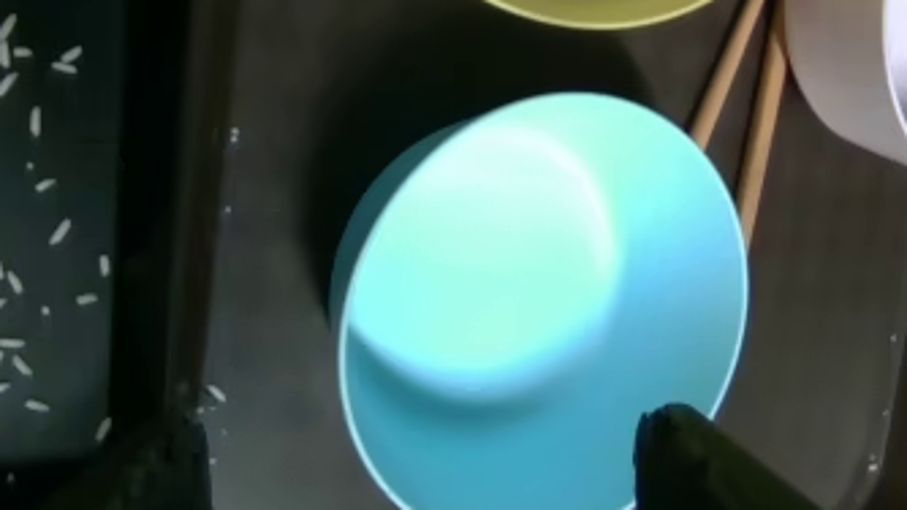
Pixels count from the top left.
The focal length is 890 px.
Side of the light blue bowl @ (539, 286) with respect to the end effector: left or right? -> right
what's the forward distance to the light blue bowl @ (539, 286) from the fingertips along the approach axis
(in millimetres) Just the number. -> 150
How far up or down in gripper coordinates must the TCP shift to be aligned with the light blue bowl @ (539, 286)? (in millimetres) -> down 85
